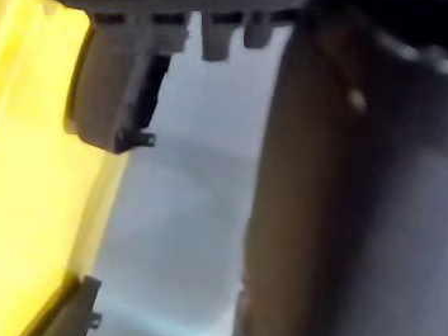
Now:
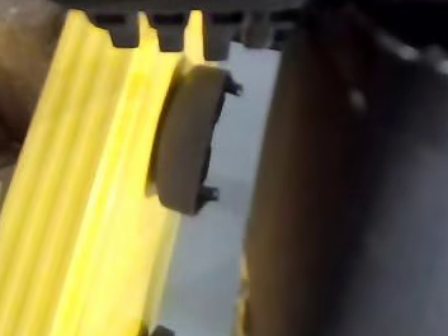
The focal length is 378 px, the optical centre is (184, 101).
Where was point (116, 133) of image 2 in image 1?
[5, 45]
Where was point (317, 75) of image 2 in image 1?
on the gripper
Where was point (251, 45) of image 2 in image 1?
on the gripper
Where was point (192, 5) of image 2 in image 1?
on the gripper
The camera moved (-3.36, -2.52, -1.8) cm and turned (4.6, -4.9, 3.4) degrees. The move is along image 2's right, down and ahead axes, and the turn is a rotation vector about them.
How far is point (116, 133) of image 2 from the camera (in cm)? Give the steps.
In image 1: (5, 45)
Lens distortion: small
Without the rotation = (5, 45) rotated by (-4.6, 4.9, -3.4) degrees = (42, 86)
Shift in x = 42 − 116 = -74 px
Pixels from centre = 42 − 184 = -142 px
Depth = (focal length × move right − pixels from centre × move ahead) ÷ shift = (378 × (-3.36) − (-142) × (-1.8)) ÷ (-74) = (-1270.08 − 255.6) ÷ (-74) = -1525.68 ÷ (-74) = 20.6 cm
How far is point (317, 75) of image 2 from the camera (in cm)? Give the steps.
In image 1: it moves with the camera, so can't triangulate
Depth by eye ≈ 5.8 cm
